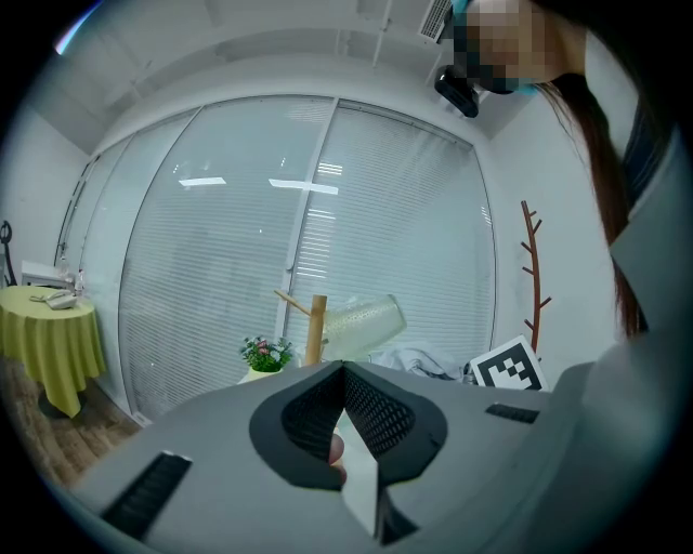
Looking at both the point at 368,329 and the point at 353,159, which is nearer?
the point at 368,329

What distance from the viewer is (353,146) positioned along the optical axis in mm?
738

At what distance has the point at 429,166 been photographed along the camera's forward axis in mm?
783

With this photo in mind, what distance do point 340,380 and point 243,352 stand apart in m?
0.519

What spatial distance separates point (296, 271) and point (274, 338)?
0.273 m

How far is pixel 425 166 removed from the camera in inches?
30.64

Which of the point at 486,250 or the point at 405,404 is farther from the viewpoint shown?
the point at 486,250

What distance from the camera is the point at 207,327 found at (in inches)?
21.29

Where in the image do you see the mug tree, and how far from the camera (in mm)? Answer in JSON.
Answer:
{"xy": [315, 331], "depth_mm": 222}

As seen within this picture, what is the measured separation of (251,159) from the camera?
2.141 feet

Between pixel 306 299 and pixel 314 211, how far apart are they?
0.371 meters

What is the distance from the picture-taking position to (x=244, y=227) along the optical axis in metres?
0.611

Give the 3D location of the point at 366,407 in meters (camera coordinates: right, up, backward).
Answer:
(0.011, -0.069, -0.072)

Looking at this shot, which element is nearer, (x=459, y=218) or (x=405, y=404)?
(x=405, y=404)

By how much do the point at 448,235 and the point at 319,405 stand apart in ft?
2.928

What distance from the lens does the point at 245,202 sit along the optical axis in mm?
624

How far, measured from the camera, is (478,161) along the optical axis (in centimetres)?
86.6

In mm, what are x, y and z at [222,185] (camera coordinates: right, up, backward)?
(-599, 444, -618)
